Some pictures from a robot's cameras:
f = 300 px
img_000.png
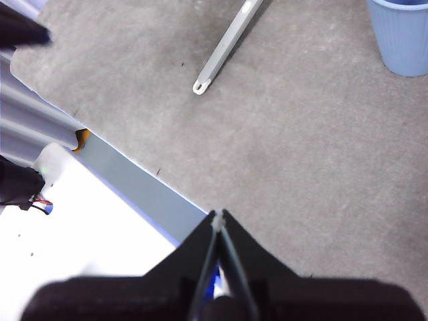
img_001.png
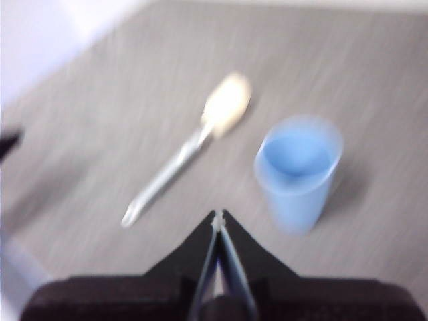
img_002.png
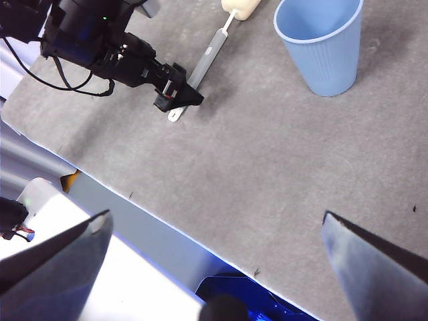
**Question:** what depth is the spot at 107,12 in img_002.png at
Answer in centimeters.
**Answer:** 31.2

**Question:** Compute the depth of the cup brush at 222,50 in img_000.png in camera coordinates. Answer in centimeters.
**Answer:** 38.5

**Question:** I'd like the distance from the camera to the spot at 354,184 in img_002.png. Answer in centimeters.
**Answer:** 30.8

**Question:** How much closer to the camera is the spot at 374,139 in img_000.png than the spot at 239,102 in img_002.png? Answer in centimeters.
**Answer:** 13.8

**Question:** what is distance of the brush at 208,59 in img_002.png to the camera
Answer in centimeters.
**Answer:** 47.0

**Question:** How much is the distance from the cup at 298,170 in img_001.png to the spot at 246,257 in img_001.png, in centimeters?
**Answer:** 30.9

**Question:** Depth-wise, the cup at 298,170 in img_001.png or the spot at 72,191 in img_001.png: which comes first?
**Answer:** cup at 298,170 in img_001.png

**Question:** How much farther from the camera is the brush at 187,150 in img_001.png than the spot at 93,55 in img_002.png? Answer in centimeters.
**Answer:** 17.2

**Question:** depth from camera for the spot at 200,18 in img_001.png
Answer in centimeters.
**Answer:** 84.2

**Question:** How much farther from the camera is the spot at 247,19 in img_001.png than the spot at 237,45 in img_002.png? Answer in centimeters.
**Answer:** 31.5

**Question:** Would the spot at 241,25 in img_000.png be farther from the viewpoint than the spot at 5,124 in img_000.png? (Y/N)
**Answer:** N

